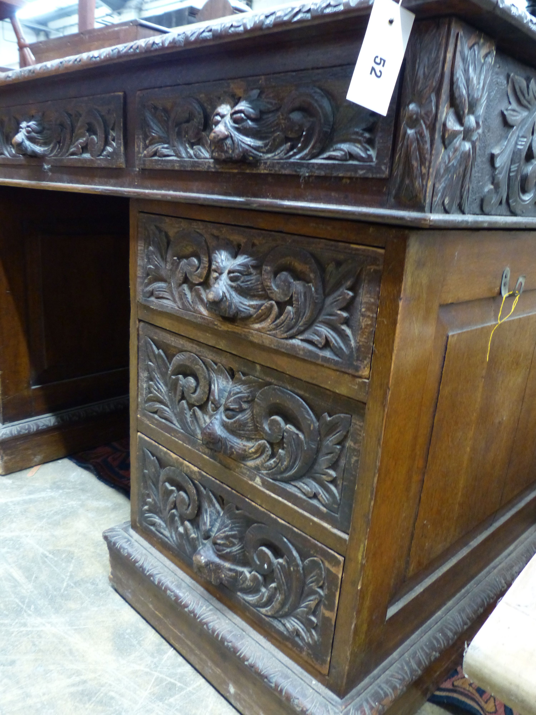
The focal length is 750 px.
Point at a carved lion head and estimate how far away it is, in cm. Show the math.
Position in the image: (236, 283)
Endpoints: (231, 247), (237, 317)
Apparent size = √((237 − 231)² + (317 − 247)²) = 70 px
Real size ≈ 9.9 cm
Depth = focal length × real size ÷ apparent size = 750 × 9.9 ÷ 70 = 106.1 cm
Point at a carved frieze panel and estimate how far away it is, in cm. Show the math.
Position in the image: (265, 126)
Endpoints: (139, 124), (392, 130)
Apparent size = √((392 − 139)² + (130 − 124)²) = 253 px
Real size ≈ 32.5 cm
Depth = focal length × real size ÷ apparent size = 750 × 32.5 ÷ 253 = 96.3 cm
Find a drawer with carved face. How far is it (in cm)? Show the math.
Position in the image: (266, 288)
Endpoints: (139, 252), (375, 318)
Apparent size = √((375 − 139)² + (318 − 252)²) = 245 px
Real size ≈ 33.5 cm
Depth = focal length × real size ÷ apparent size = 750 × 33.5 ÷ 245 = 102.6 cm
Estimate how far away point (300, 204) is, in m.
0.935
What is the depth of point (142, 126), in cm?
113.6
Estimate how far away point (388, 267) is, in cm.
89.8
